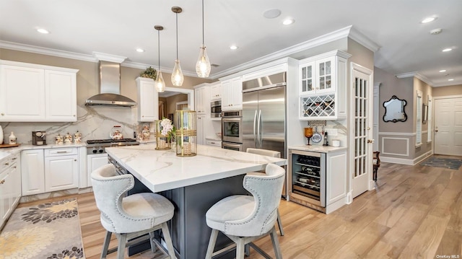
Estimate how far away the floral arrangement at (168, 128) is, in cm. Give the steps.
Opposite edges: (167, 118), (168, 139)
Physical size ≈ 23.8 cm
Size in the image = √((168 - 167)² + (139 - 118)²) = 21 px
Focal length ≈ 220 px
Depth = focal length × physical size / size in the image = 220 × 23.8 / 21 = 249.3 cm
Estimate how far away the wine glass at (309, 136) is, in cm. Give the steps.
Opposite edges: (308, 126), (309, 145)
Physical size ≈ 30.5 cm
Size in the image = √((309 - 308)² + (145 - 126)²) = 19 px
Depth = focal length × physical size / size in the image = 220 × 30.5 / 19 = 353.2 cm
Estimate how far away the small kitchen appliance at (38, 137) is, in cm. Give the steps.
Opposite edges: (38, 130), (38, 145)
Physical size ≈ 25.7 cm
Size in the image = 145 - 130 = 15 px
Depth = focal length × physical size / size in the image = 220 × 25.7 / 15 = 376.9 cm
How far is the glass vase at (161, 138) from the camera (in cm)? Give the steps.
Opposite edges: (161, 119), (161, 150)
Physical size ≈ 39.5 cm
Size in the image = 150 - 119 = 31 px
Depth = focal length × physical size / size in the image = 220 × 39.5 / 31 = 280.3 cm
